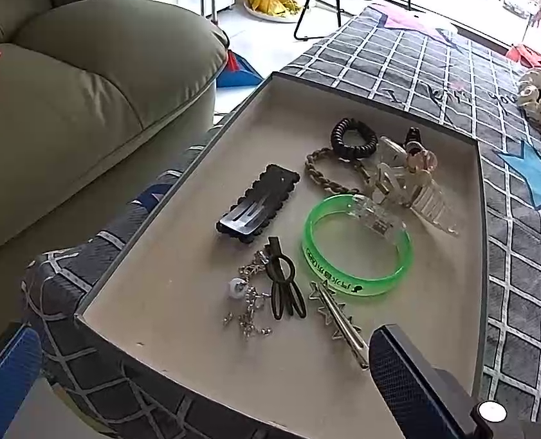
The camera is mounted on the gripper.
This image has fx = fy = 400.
<question>Of the tray at (136, 275) and the point at (266, 42), which lies nearer to the camera?
1) the tray at (136, 275)
2) the point at (266, 42)</question>
<answer>1) the tray at (136, 275)</answer>
<question>the camera and the point at (219, 216) less than 20 inches apart?
1) Yes
2) No</question>
<answer>1) Yes</answer>
<question>Determine whether the point at (376, 69) is located at a distance greater than 34 inches from the camera.
1) No
2) Yes</question>
<answer>1) No</answer>
<question>i need the depth for the point at (36, 7)
1) 134 inches
2) 64 inches
3) 31 inches</question>
<answer>3) 31 inches</answer>
<question>farther from camera: the point at (401, 57) than the point at (143, 272)?
1) Yes
2) No</question>
<answer>1) Yes</answer>
<question>how far away is the point at (188, 254) from the camera in this shot
1) 6 inches
2) 10 inches
3) 15 inches
4) 22 inches</question>
<answer>2) 10 inches</answer>
